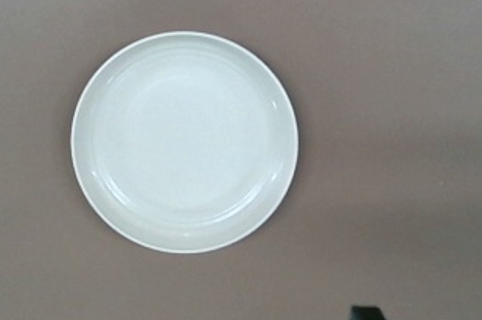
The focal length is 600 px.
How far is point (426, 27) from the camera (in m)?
0.533
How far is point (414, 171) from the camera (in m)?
0.551
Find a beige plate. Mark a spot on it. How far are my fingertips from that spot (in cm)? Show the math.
Where the fingertips would meet: pixel (177, 319), depth ≈ 16.4 cm
Beige plate: pixel (184, 142), depth ≈ 54.5 cm
Ahead = object depth − fingertip depth = 54.5 − 16.4 = 38.1 cm
Right of the fingertips ≈ -1.9 cm
Down from the fingertips ≈ -2.2 cm
Distance = √(ahead² + right² + down²) = √(38.1² + (-1.9)² + (-2.2)²) = 38.2 cm
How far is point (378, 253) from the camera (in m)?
0.563
